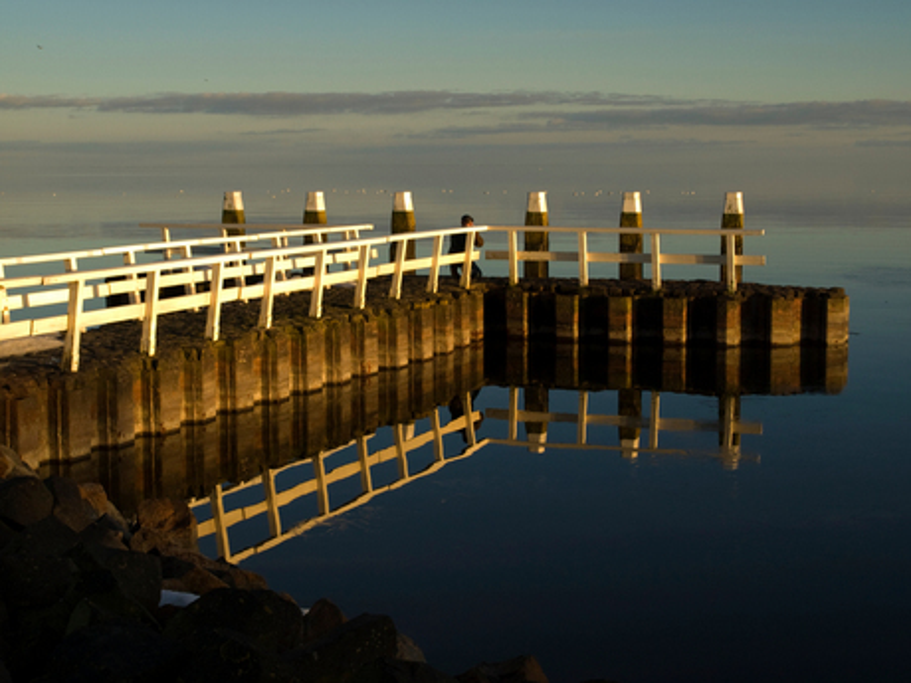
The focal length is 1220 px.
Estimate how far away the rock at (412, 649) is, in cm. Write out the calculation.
Edges: (395, 657), (425, 657)
Physical size ≈ 15.3 cm
Size in pixels = 425 − 395 = 30 px
Depth = focal length × physical size ÷ size in pixels = 1220 × 15.3 ÷ 30 = 622.2 cm
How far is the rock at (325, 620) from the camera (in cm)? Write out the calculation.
Edges: (304, 640), (342, 612)
Physical size ≈ 25.4 cm
Size in pixels = √((342 − 304)² + (640 − 612)²) = 47 px
Depth = focal length × physical size ÷ size in pixels = 1220 × 25.4 ÷ 47 = 659.3 cm
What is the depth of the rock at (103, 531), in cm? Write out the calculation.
Edges: (78, 536), (125, 544)
Physical size ≈ 28.8 cm
Size in pixels = √((125 − 78)² + (544 − 536)²) = 48 px
Depth = focal length × physical size ÷ size in pixels = 1220 × 28.8 ÷ 48 = 732.0 cm
